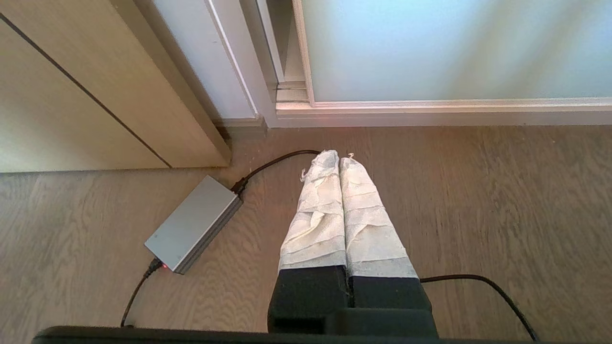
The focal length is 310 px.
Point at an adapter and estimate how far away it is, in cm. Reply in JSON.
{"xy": [185, 233], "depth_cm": 68.2}
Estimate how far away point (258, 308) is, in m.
0.658
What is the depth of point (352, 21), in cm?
57.4
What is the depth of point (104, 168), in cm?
80.8
